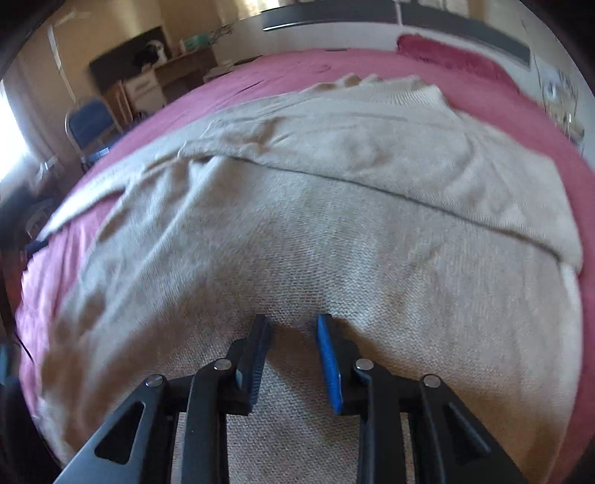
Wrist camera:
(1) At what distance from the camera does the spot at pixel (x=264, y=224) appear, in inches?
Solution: Approx. 5.9 inches
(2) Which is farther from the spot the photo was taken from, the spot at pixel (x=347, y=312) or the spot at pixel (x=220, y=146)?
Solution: The spot at pixel (x=220, y=146)
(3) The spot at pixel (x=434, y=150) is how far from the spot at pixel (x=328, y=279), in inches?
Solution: Approx. 6.2 inches
